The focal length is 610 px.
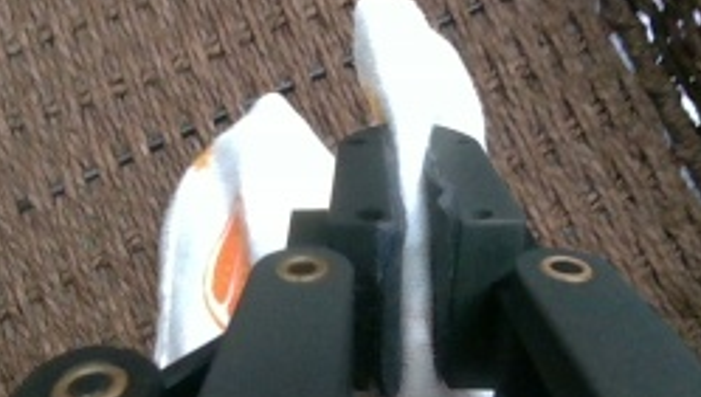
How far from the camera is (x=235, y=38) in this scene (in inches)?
8.10

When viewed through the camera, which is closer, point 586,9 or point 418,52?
point 418,52

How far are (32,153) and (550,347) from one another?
17.8cm

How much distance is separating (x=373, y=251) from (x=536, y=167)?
0.441 feet

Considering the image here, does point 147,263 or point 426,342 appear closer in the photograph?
point 426,342

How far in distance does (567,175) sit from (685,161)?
0.143ft

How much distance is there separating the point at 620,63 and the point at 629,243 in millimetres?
64

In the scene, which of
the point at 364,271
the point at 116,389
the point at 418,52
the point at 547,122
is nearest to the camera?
the point at 116,389

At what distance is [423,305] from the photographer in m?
0.097

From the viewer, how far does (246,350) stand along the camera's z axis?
0.210ft

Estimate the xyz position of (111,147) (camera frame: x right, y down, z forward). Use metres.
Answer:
(-0.076, -0.016, 0.196)

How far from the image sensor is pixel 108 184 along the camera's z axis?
193 mm

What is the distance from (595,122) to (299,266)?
161mm

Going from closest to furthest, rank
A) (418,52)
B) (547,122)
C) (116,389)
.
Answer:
(116,389)
(418,52)
(547,122)

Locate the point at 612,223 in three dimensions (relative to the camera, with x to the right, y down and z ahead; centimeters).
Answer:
(8.8, 0.9, 20.3)

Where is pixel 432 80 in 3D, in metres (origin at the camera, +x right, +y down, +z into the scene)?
(0.017, -0.024, 0.128)

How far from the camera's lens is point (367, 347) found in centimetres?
8.9

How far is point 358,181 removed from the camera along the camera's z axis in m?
0.098

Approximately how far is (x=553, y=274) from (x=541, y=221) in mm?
128

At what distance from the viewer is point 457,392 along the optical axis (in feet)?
0.313

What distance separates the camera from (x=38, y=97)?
0.646ft

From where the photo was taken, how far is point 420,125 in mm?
118
